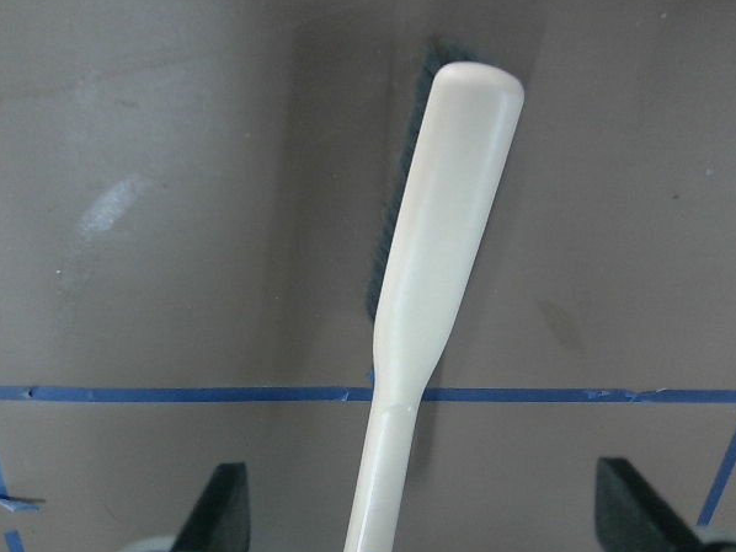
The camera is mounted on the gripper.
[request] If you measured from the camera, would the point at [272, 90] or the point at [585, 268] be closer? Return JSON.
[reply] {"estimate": "point at [272, 90]"}
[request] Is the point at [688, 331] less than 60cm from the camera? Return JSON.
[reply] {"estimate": true}
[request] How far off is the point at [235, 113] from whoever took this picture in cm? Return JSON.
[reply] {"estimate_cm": 27.5}
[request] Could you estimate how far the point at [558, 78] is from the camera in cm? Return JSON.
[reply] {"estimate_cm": 27.5}
